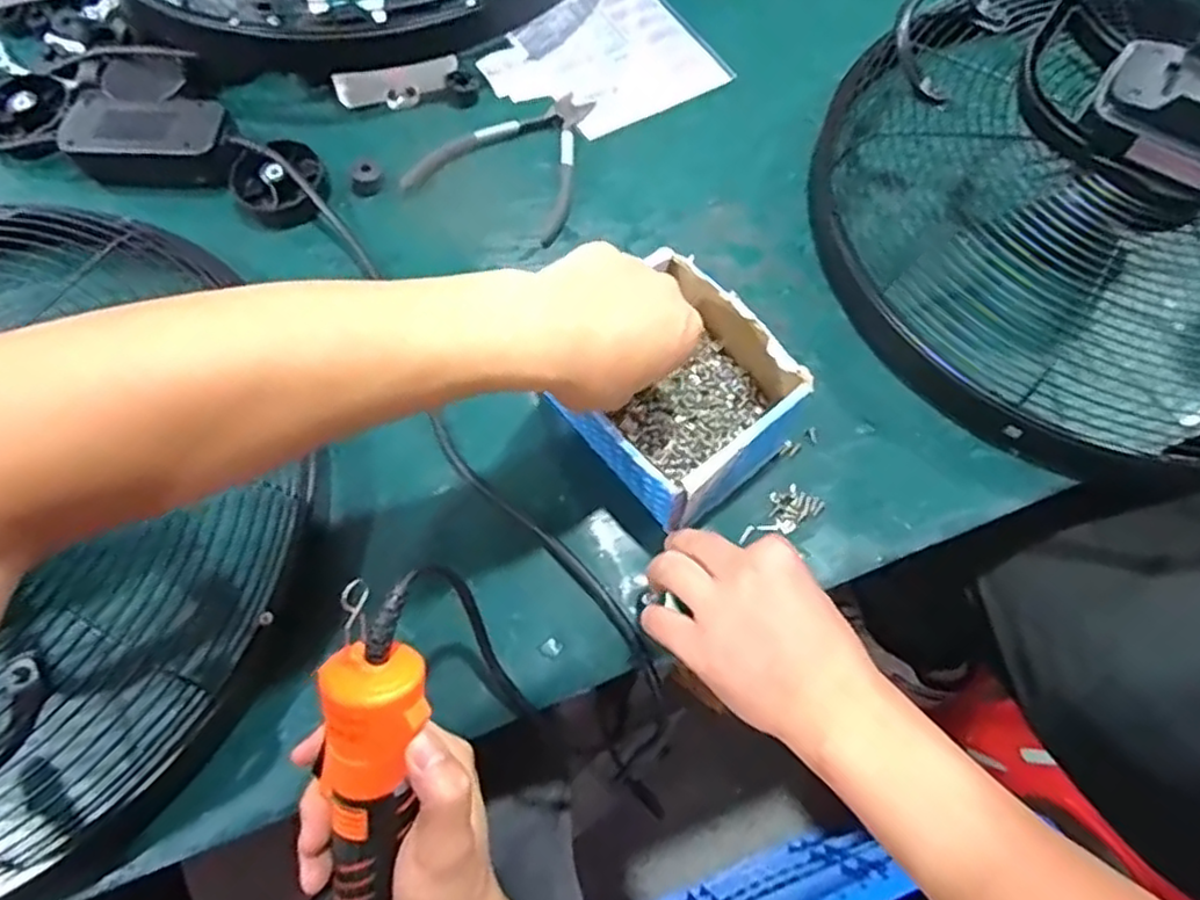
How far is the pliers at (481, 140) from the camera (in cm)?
59.8
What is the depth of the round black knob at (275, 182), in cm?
57.1
